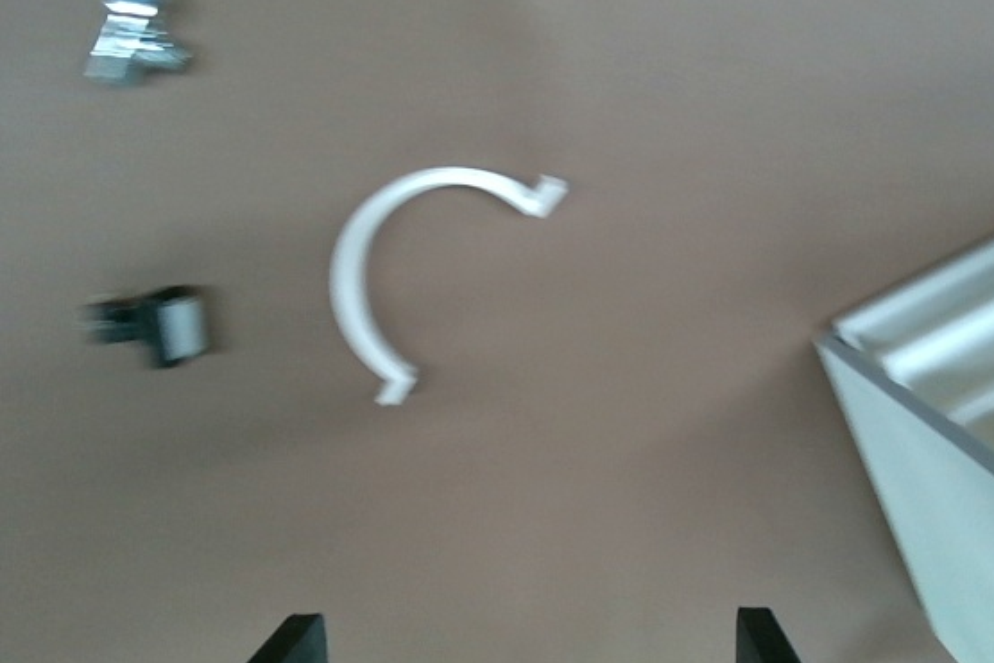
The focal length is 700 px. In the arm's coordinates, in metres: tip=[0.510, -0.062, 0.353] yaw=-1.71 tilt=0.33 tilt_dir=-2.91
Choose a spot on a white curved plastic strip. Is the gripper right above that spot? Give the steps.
White curved plastic strip: at (539, 201)
Where the gripper would land: (499, 258)
Offset right in the image ≈ 0.030 m
Offset up in the image ≈ 0.041 m
Image right, in the arm's axes = (cos(yaw), sin(yaw)) = (cos(-1.71), sin(-1.71)) = (-0.139, -0.990)
Image up, in the arm's axes = (-sin(yaw), cos(yaw)) = (0.990, -0.139)
Move = offset right * image right + offset up * image up = 0.030 * (-0.139, -0.990) + 0.041 * (0.990, -0.139) = (0.036, -0.035) m
New position = tip + move = (0.510, -0.062) + (0.036, -0.035) = (0.546, -0.097) m
Distance to move = sqrt(0.036^2 + (-0.035)^2) = 0.050 m
Lined up (within 0.02 m)? 0.050 >= 0.02, so no
